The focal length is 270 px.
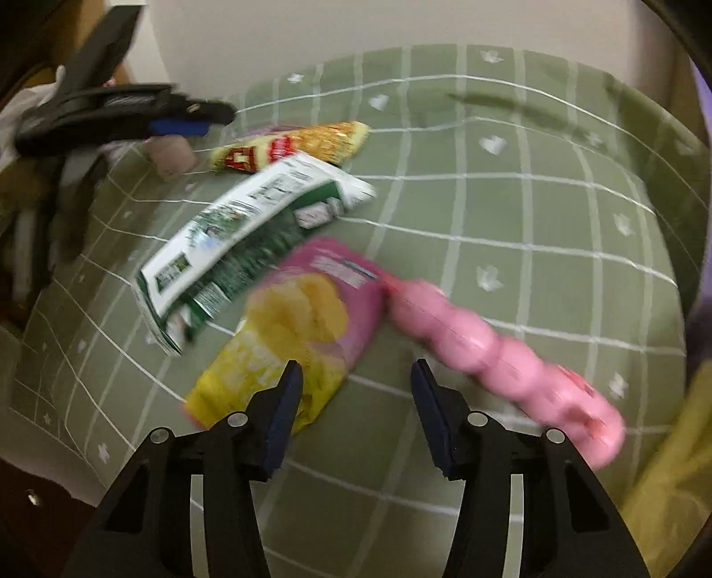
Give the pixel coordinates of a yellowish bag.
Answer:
(668,467)

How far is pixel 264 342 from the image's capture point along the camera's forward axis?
0.118 m

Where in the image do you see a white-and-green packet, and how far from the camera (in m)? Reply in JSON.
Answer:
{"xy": [249, 240], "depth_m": 0.149}

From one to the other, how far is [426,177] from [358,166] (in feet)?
0.192

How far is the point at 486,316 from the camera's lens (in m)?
0.136

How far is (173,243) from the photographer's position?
14.6 centimetres

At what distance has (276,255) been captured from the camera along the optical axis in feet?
0.535

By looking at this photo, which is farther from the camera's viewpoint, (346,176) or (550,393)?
(346,176)

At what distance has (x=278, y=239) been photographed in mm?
160

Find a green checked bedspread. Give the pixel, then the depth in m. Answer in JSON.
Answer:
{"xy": [512, 214], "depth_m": 0.145}

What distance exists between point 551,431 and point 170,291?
0.188m

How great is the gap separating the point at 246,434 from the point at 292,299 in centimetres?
7.1

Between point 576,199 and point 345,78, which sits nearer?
point 576,199

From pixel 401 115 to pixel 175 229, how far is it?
0.710 feet

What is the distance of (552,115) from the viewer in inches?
5.21

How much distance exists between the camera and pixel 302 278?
0.438 ft

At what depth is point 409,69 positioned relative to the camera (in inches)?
6.47

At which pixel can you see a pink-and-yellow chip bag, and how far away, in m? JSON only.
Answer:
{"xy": [307, 325], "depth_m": 0.124}

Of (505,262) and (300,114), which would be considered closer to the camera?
(505,262)

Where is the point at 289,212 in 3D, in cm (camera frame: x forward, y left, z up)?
(15.7, 4.1, 5.2)

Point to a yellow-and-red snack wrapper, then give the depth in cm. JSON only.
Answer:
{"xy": [289, 147], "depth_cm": 19.8}

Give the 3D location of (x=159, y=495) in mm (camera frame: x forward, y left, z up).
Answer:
(40, 47, -47)
